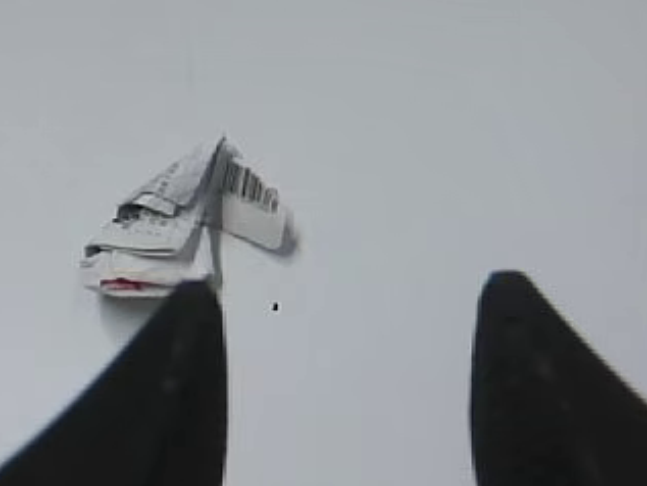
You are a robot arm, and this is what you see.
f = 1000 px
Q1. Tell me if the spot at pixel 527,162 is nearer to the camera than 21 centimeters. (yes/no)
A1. no

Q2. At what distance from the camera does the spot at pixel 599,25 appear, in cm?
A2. 43.9 centimeters

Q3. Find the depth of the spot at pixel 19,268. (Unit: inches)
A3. 14.8 inches

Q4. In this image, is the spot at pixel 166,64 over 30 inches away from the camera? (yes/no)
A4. no

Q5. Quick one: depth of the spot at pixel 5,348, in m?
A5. 0.360 meters

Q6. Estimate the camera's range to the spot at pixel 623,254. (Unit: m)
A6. 0.377 meters

